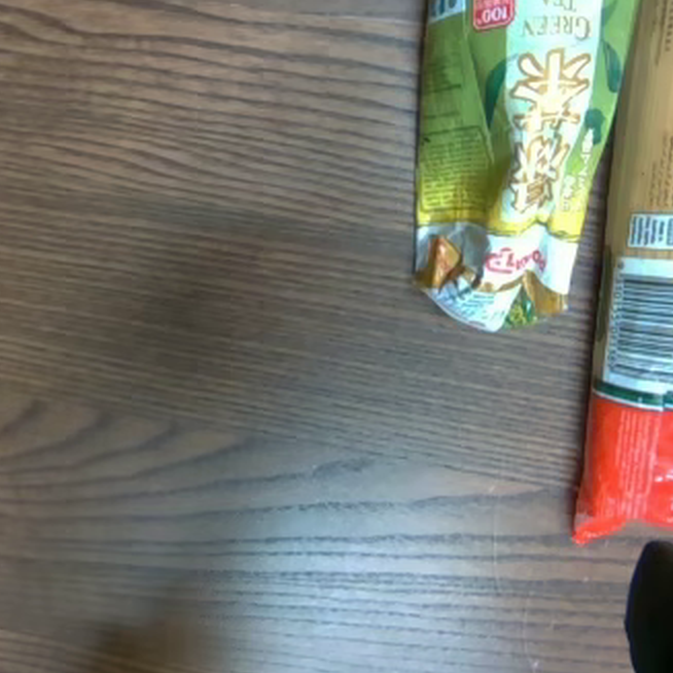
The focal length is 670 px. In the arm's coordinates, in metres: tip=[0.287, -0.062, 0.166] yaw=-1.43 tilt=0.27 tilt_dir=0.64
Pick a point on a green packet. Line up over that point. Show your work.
Green packet: pixel (532, 29)
Going straight down, the gripper lands at: (322, 333)
Offset right in the picture: about 0.058 m
Offset up in the picture: about 0.101 m
Picture right, in the arm's axes = (cos(yaw), sin(yaw)) = (cos(-1.43), sin(-1.43)) = (0.140, -0.990)
Picture up, in the arm's axes = (-sin(yaw), cos(yaw)) = (0.990, 0.140)
Move = offset right * picture right + offset up * picture up = 0.058 * (0.140, -0.990) + 0.101 * (0.990, 0.140) = (0.108, -0.043) m
Goal = tip + move = (0.287, -0.062) + (0.108, -0.043) = (0.395, -0.105) m
Distance to move = sqrt(0.108^2 + (-0.043)^2) = 0.116 m
Lined up before moving (within 0.02 m)? 0.116 >= 0.02, so no
